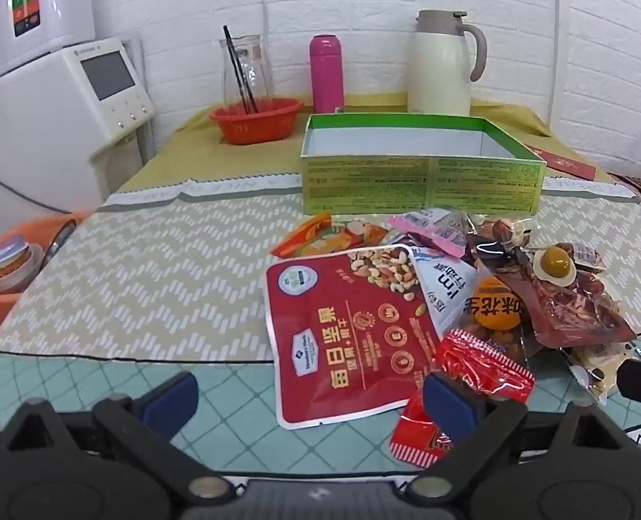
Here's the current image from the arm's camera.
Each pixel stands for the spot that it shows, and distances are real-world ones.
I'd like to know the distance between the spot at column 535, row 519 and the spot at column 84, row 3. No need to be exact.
Approx. 94 centimeters.

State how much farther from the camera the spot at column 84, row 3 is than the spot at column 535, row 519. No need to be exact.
Approx. 50 centimeters.

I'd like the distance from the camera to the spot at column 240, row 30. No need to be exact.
Approx. 70 centimeters.

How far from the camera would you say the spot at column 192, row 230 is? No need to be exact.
Approx. 41 centimeters.

